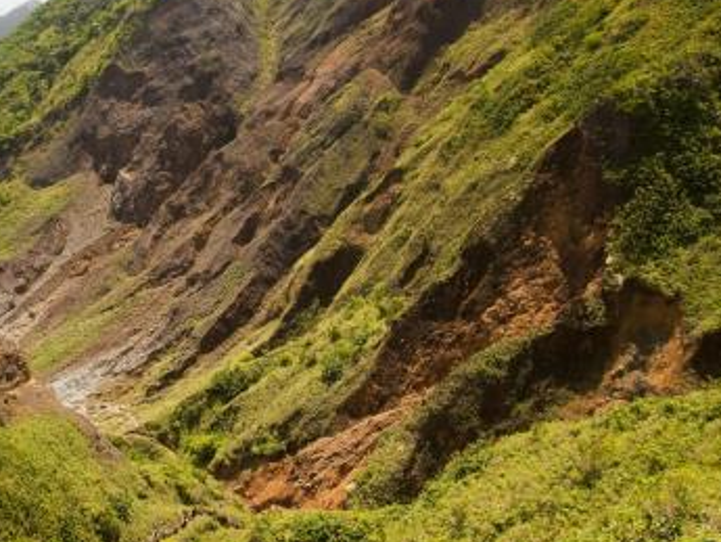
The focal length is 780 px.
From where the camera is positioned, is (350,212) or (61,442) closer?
(61,442)

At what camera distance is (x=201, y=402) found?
38937mm

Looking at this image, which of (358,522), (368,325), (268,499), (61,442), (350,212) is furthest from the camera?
(350,212)

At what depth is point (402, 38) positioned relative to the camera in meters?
65.1

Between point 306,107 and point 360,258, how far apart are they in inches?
1103

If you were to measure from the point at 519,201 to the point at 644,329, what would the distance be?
264 inches

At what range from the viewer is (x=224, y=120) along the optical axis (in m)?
77.4

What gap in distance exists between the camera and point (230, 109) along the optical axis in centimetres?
7806

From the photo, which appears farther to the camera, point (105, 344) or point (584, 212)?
point (105, 344)

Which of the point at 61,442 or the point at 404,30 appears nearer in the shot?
the point at 61,442

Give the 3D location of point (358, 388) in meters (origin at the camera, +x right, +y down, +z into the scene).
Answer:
(-0.14, 4.25, 28.81)

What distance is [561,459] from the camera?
17807mm

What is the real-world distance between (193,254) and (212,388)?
24189 millimetres

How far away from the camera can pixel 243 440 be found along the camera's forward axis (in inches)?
1268

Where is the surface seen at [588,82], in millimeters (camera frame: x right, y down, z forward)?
(8180, -6876, 29344)

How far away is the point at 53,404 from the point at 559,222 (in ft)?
55.8

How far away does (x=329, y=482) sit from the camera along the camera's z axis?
2612cm

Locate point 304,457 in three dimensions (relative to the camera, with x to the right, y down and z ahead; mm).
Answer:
(-2101, 6729, 28480)

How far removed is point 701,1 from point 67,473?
25.4 meters

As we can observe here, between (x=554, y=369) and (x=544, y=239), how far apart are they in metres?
4.65

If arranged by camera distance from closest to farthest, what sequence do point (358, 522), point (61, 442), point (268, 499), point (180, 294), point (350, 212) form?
point (358, 522) < point (61, 442) < point (268, 499) < point (350, 212) < point (180, 294)

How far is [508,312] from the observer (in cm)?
2488

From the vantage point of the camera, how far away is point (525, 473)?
59.7 ft
